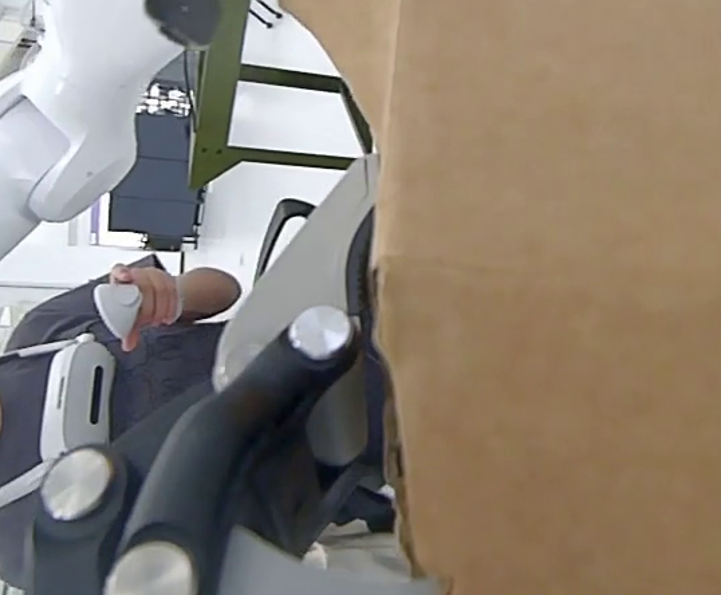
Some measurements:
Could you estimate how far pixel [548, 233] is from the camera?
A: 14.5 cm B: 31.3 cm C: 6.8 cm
C
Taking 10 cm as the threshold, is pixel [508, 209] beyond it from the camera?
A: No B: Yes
A
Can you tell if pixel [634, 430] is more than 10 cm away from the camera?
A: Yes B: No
B
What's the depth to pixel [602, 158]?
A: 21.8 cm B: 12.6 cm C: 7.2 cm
C
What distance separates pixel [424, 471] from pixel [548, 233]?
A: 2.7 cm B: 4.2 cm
A
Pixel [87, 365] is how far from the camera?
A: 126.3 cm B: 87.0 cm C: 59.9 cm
B
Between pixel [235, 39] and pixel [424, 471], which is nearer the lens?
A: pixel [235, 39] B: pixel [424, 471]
B
